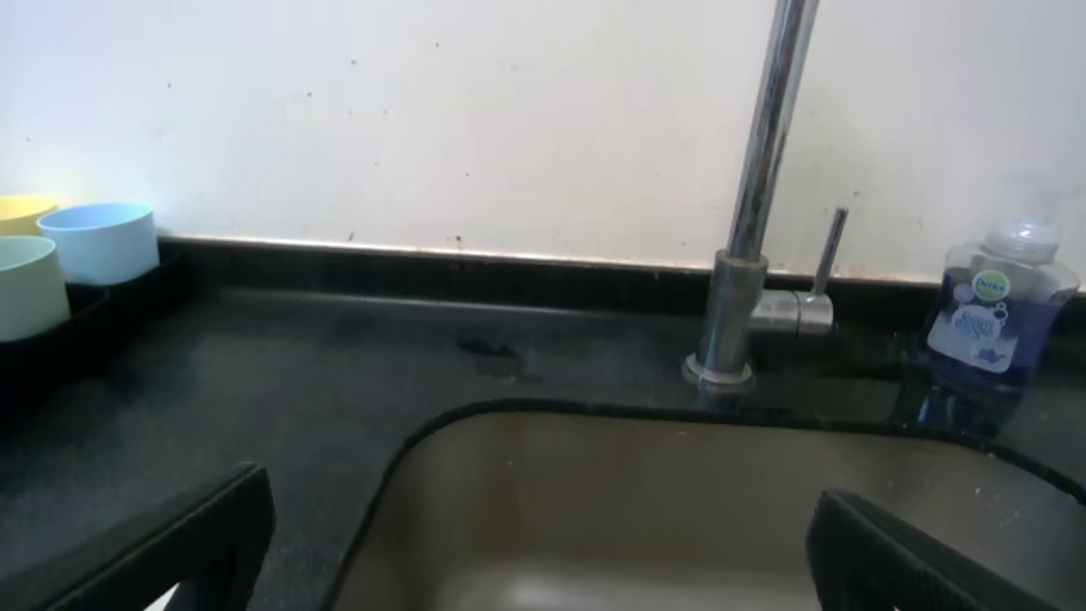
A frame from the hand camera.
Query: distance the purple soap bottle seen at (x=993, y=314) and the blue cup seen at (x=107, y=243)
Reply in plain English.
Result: About 68.9 cm, straight-line.
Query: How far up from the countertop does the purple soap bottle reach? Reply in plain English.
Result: Its top is 11.3 cm up.
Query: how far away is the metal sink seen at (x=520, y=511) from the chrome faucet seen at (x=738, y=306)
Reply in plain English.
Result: It comes to 22.8 cm.
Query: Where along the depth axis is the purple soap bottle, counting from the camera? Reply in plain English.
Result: 42.2 cm, roughly.
